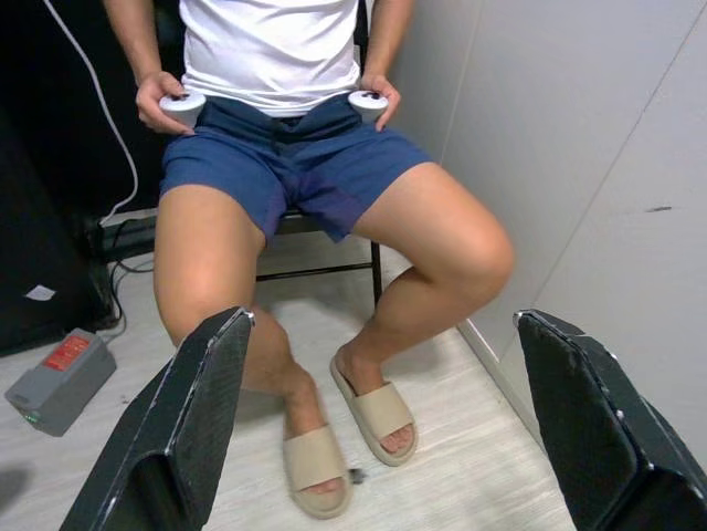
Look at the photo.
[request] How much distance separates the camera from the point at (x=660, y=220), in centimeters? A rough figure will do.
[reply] 58 centimeters
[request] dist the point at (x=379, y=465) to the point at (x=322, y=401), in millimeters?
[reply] 174 millimeters
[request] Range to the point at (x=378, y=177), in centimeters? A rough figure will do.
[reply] 69 centimeters
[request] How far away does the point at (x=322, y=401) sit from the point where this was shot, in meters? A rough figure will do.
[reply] 0.95 meters
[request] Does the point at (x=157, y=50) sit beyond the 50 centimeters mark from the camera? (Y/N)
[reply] Y
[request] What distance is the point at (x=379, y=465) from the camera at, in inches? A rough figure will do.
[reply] 34 inches
